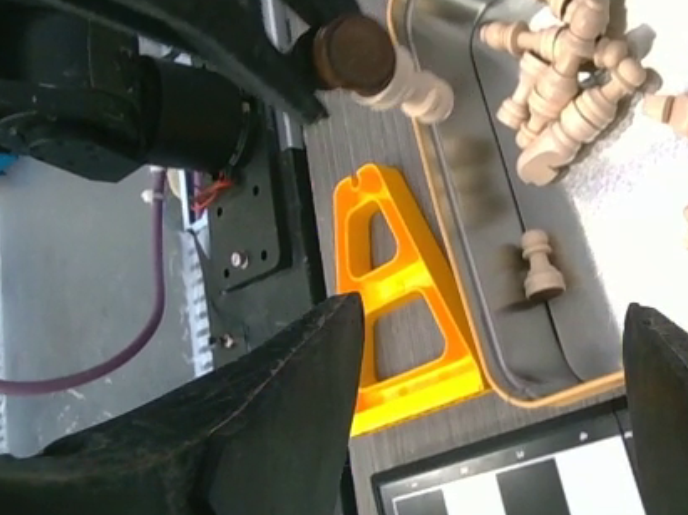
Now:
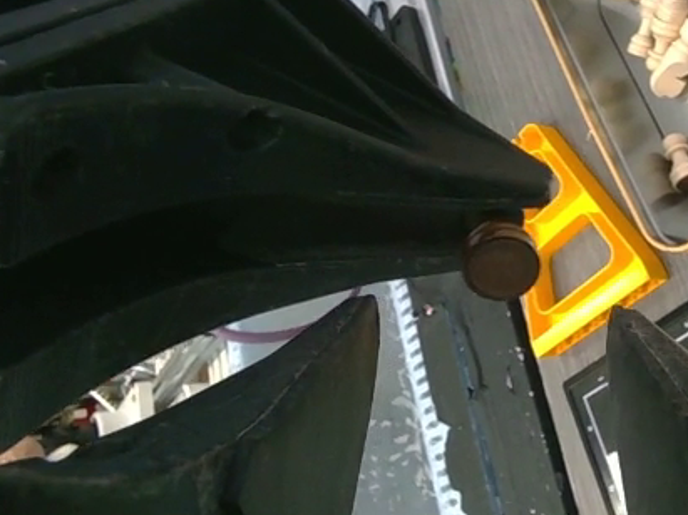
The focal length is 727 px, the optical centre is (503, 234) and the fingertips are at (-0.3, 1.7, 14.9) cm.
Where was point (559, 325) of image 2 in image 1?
[380, 406]
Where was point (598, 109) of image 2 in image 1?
[448, 174]
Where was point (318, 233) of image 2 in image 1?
out of view
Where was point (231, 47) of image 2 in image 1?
out of view
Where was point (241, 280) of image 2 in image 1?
out of view
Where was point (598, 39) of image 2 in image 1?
[463, 85]
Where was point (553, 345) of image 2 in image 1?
[369, 427]
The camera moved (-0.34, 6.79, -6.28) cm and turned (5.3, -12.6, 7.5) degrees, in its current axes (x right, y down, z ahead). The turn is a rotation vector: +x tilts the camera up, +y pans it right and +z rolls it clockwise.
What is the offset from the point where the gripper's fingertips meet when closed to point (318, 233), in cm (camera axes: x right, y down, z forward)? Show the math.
Same point in image 1: out of view, so can't triangulate
Depth ≈ 15.0 cm
Right of the camera = (x − centre x) × depth / focal length = (318 − 503) × 15.0 / 727 = -3.8 cm
Down from the camera = (y − centre y) × depth / focal length = (233 − 234) × 15.0 / 727 = 0.0 cm
From the fingertips = (right, down, depth) − fingertips = (-3.8, 0.0, 15.0) − (-0.3, 1.7, 14.9) = (-3.5, -1.7, 0.1) cm
Would closing now pinch that exact spot? maybe
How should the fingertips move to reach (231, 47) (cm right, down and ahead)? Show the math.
Same point in image 1: out of view, so can't triangulate
Depth ≈ 14.5 cm
Right of the camera = (x − centre x) × depth / focal length = (231 − 503) × 14.5 / 727 = -5.4 cm
Down from the camera = (y − centre y) × depth / focal length = (47 − 234) × 14.5 / 727 = -3.7 cm
From the fingertips = (right, down, depth) − fingertips = (-5.4, -3.7, 14.5) − (-0.3, 1.7, 14.9) = (-5.1, -5.4, -0.4) cm
Would closing now pinch that exact spot? no
